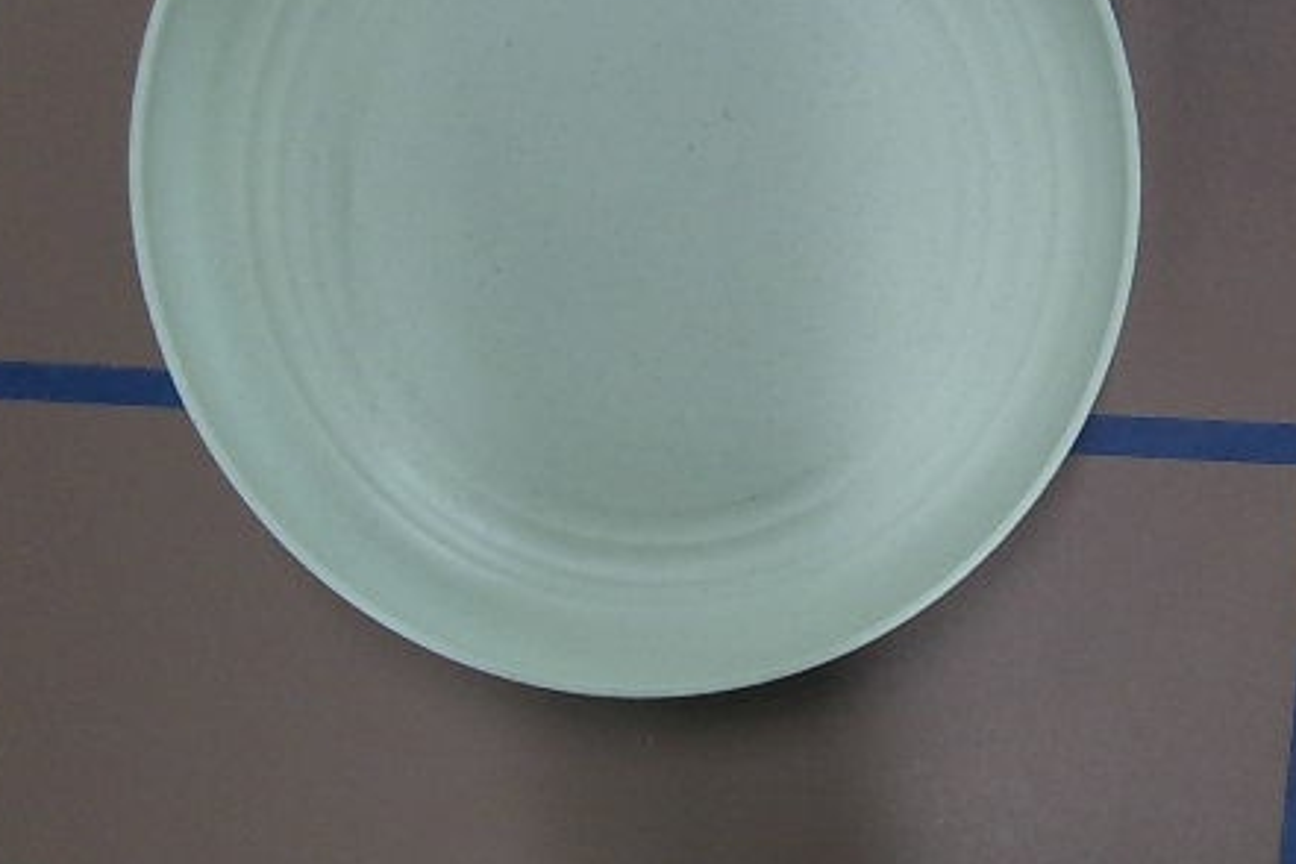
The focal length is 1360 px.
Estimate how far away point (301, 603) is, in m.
0.356
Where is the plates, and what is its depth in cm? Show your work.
Location: (630, 204)
Opposite edges: (133, 232), (1135, 232)
Span in the image = 1135 - 133 = 1002 px
Real span ≈ 23.0 cm
Distance from the camera = focal length * real span / span in the image = 1360 * 23.0 / 1002 = 31.2 cm
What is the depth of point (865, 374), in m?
0.331
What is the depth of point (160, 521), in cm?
35.6
